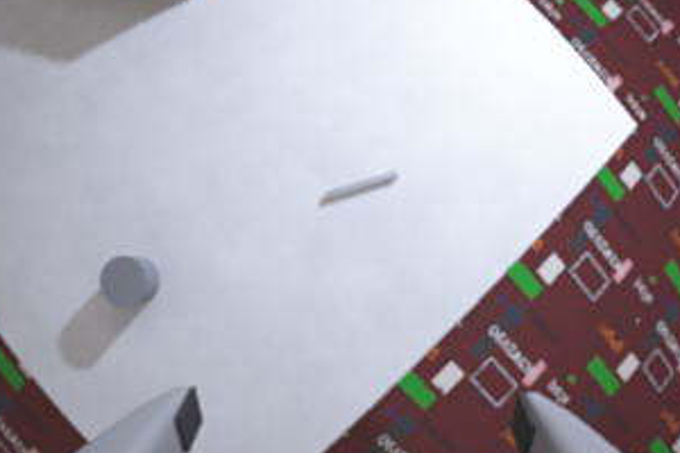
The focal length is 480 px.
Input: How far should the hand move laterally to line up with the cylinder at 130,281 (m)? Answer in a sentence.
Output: Measured sideways from the fingers, the position of the cylinder at 130,281 is 0.179 m to the left.
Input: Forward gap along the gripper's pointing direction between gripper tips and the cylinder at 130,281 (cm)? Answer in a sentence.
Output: The forward offset of the cylinder at 130,281 from the gripper's fingertips along the approach axis is 19.3 cm.
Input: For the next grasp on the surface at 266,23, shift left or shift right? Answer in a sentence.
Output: To center on the surface at 266,23, the arm must translate left.
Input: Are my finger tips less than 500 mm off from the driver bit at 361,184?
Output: Yes
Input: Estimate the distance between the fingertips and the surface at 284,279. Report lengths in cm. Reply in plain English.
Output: Straight-line range from the fingertips to the surface at 284,279: 25.6 cm.
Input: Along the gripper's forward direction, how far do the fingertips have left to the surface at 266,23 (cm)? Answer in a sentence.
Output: The forward offset of the surface at 266,23 from the gripper's fingertips along the approach axis is 32.5 cm.
